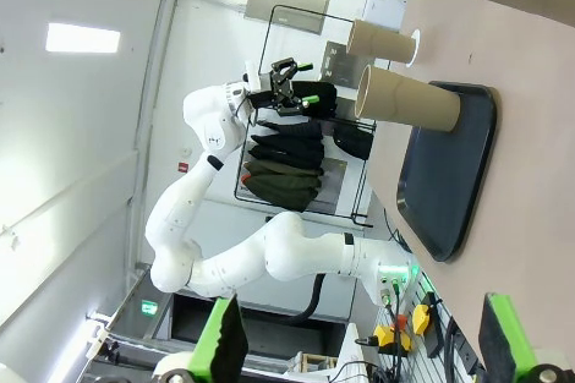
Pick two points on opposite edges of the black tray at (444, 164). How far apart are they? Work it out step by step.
Actual size ~ 26.5 cm
Opposite edges: (423, 244), (467, 84)
Size in the image = sqrt((467 - 423)**2 + (244 - 84)**2) = 166 px
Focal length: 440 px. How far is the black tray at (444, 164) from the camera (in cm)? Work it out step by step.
Depth = focal length * actual size / size in the image = 440 * 26.5 / 166 = 70.2 cm
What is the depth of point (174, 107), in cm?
418.7
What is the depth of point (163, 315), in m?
4.309
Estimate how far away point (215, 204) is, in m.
4.462
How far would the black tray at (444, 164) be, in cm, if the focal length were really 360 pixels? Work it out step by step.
Depth = focal length * actual size / size in the image = 360 * 26.5 / 166 = 57.5 cm
